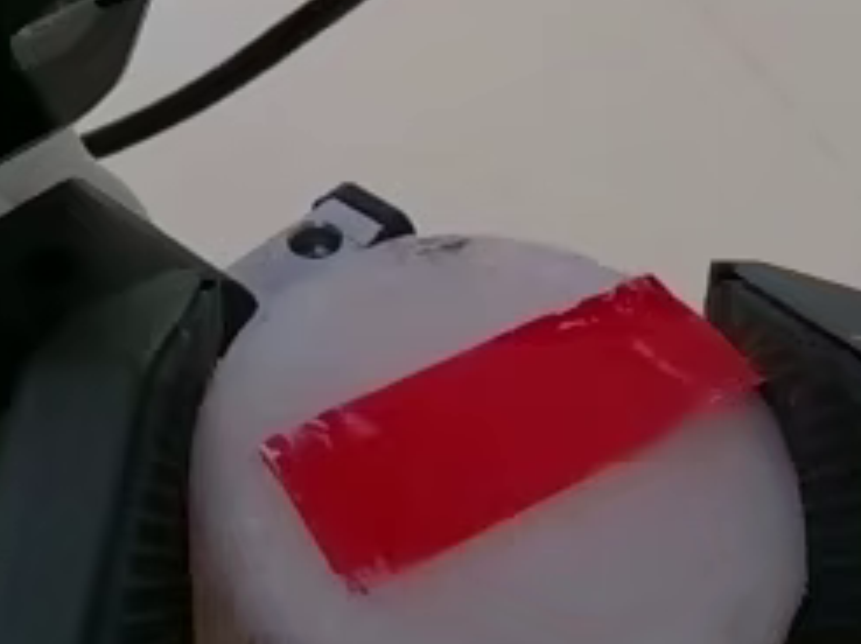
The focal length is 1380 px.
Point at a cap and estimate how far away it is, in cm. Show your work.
Pixel: (491, 547)
Edges: (194, 574), (803, 574)
Span in pixels = 803 − 194 = 609 px
True span ≈ 3.6 cm
Distance = focal length × true span ÷ span in pixels = 1380 × 3.6 ÷ 609 = 8.2 cm
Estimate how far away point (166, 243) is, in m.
0.156
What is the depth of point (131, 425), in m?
0.076
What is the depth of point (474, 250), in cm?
9.5
